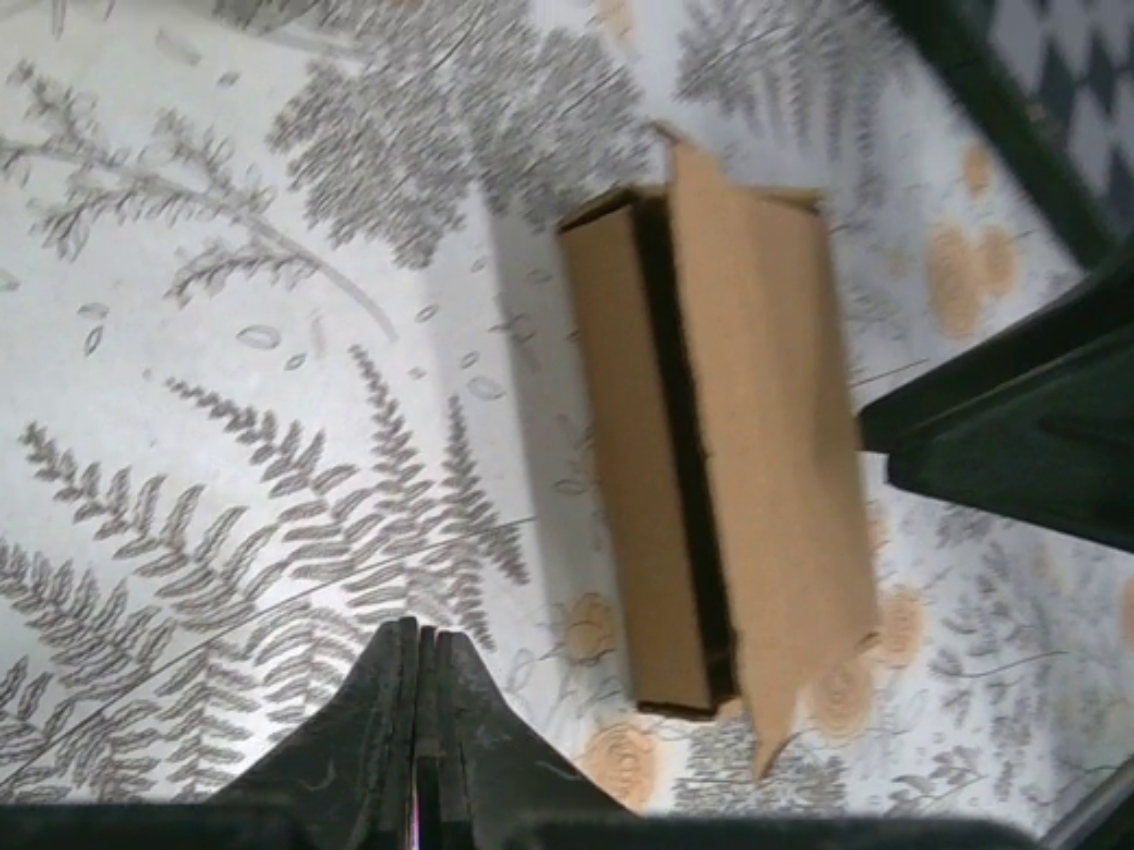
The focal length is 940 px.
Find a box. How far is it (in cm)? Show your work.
Pixel: (698, 256)
Edges: (678, 142), (777, 753)
Apparent size = √((777 - 678)² + (753 - 142)²) = 619 px
Physical size ≈ 13.6 cm
Distance from the camera = focal length · physical size / apparent size = 940 · 13.6 / 619 = 20.7 cm
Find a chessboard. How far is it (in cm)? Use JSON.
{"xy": [1058, 70], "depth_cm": 38.4}
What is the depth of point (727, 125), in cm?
28.9
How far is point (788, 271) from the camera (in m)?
0.243
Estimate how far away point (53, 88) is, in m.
0.173
